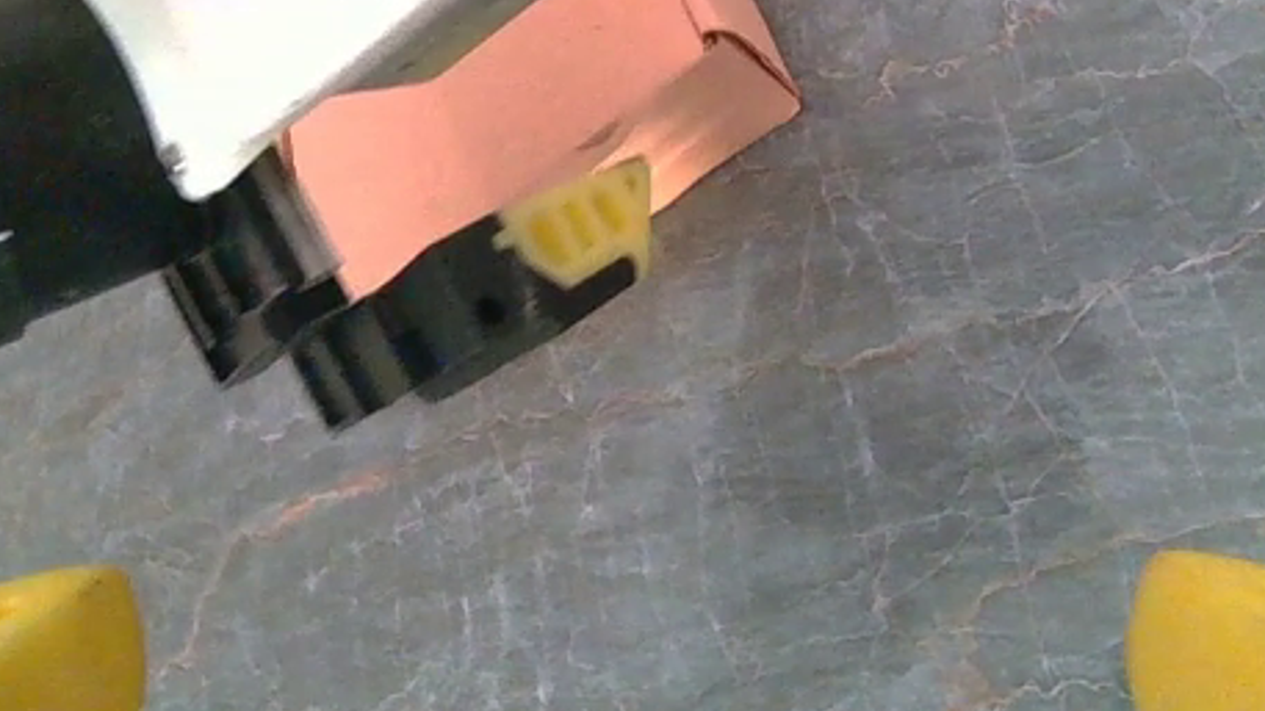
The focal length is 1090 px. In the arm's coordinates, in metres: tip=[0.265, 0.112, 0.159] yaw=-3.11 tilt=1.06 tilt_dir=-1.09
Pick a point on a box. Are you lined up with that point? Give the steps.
Box: at (563, 76)
Spot straight below the gripper: (1114, 666)
Error right in the image ≈ -0.095 m
Error up in the image ≈ 0.139 m
Image right, in the arm's axes = (cos(yaw), sin(yaw)) = (cos(-3.11), sin(-3.11)) = (-1.000, -0.032)
Image up, in the arm's axes = (-sin(yaw), cos(yaw)) = (0.032, -1.000)
Move = error right · image right + error up · image up = -0.095 · (-1.000, -0.032) + 0.139 · (0.032, -1.000) = (0.099, -0.136) m
Target = tip + move = (0.265, 0.112) + (0.099, -0.136) = (0.364, -0.024) m
Distance to move = √(0.099² + (-0.136)²) = 0.168 m
Lined up (within 0.02 m)? 0.168 ≥ 0.02, so no
